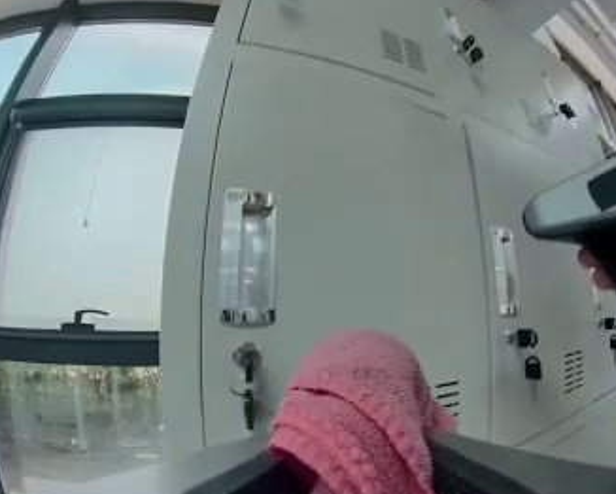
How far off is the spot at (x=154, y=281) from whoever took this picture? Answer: About 0.849m.
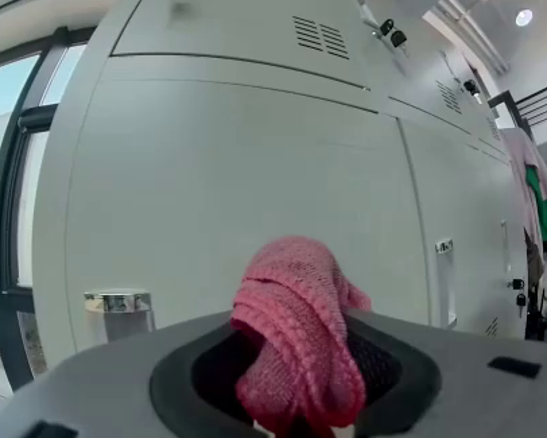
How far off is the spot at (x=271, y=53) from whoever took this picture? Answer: About 0.159m.
